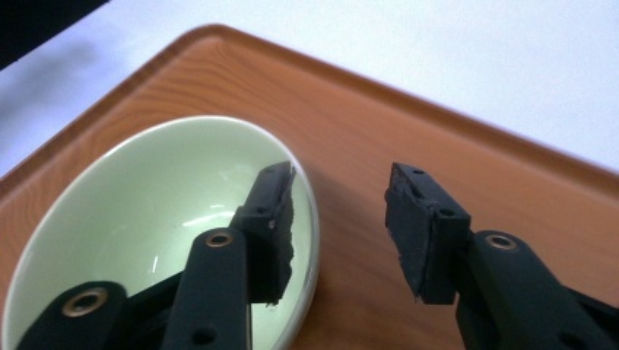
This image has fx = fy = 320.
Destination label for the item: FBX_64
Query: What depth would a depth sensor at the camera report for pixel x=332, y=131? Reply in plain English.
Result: Estimated at 21.1 cm.
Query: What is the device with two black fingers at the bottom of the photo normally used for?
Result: It is normally used for grasping and holding objects.
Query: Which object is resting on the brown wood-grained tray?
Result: A pale green bowl is resting on the tray.
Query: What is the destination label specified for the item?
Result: The specified destination label is FBX_64.
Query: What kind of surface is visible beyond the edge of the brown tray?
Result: A plain white surface.
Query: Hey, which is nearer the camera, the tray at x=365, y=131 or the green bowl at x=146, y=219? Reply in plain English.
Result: The green bowl is in front.
